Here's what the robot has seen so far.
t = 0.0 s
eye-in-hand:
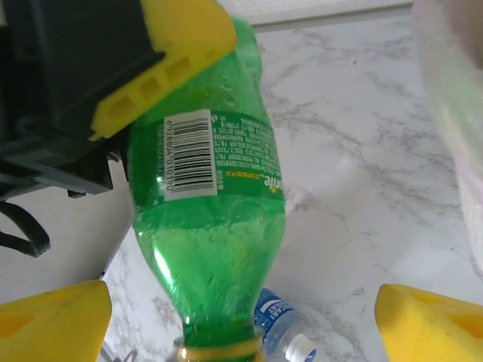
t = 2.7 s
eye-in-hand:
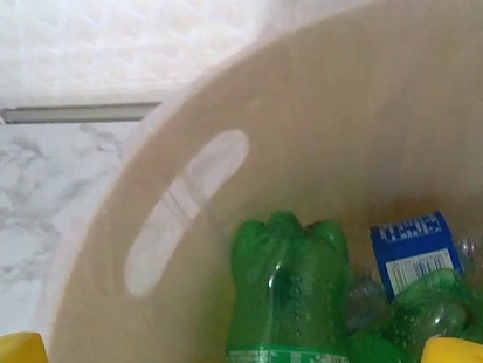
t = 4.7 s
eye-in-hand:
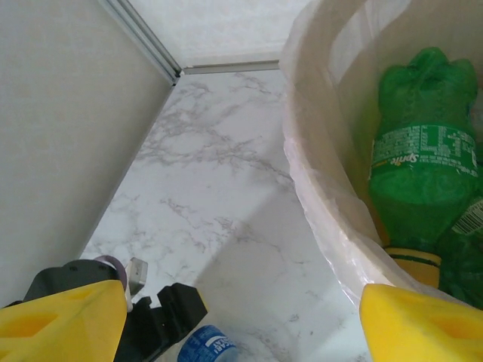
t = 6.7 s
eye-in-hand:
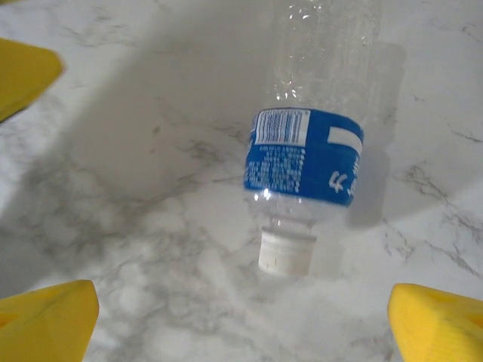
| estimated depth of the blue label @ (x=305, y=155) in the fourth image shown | 142 mm. |
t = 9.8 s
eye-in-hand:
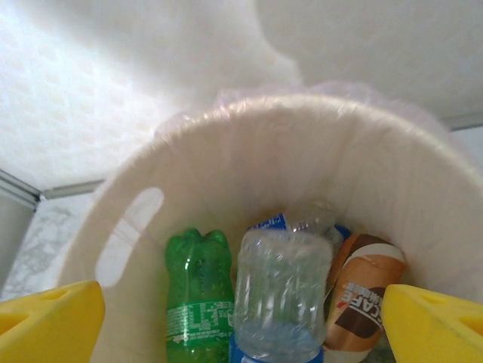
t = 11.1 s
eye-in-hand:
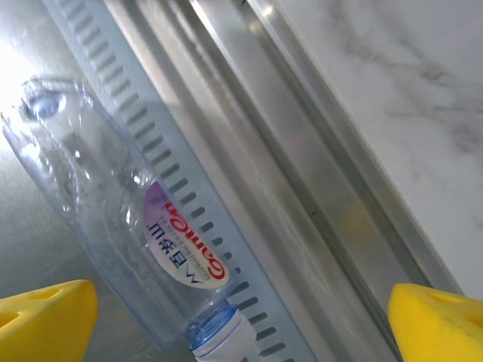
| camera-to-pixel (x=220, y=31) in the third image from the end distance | 230 mm. |
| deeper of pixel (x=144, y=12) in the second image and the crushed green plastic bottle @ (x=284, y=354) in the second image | Pixel (x=144, y=12) in the second image. |
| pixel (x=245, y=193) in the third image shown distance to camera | 500 mm. |
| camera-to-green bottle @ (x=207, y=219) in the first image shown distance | 89 mm. |
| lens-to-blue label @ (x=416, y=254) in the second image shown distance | 254 mm. |
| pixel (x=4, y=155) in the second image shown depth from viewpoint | 681 mm. |
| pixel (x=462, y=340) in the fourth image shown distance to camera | 64 mm. |
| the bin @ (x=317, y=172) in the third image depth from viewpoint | 119 mm. |
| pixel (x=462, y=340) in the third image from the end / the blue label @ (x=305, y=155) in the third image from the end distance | 93 mm. |
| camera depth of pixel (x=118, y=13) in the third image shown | 664 mm. |
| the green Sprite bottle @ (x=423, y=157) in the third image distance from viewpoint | 176 mm. |
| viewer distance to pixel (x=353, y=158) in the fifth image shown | 230 mm. |
